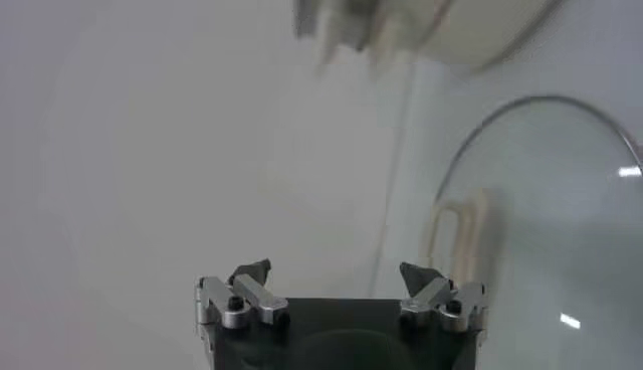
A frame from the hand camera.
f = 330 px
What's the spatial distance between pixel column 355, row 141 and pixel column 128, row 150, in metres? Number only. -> 0.441
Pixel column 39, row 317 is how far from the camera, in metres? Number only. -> 0.637
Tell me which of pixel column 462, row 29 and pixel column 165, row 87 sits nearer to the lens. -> pixel column 462, row 29
